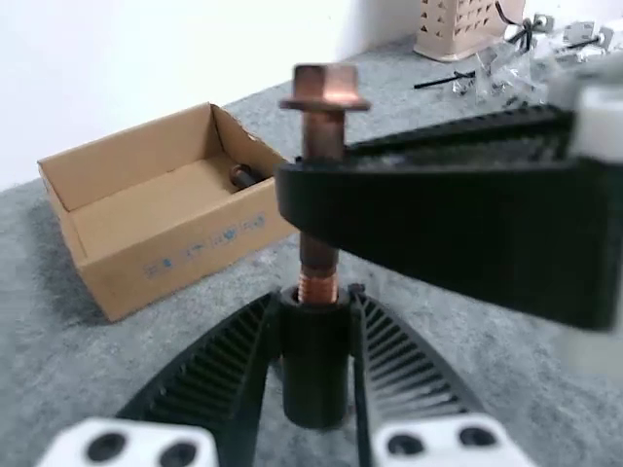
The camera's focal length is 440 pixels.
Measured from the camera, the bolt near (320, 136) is 99 mm away.
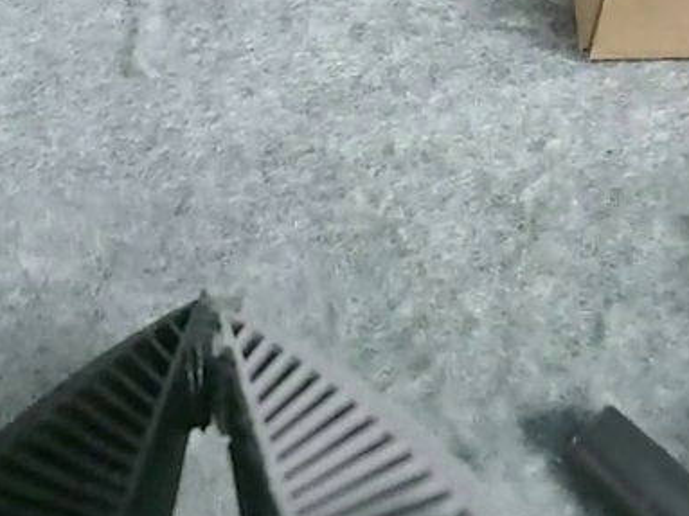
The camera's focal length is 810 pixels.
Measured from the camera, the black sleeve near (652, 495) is 169 mm away.
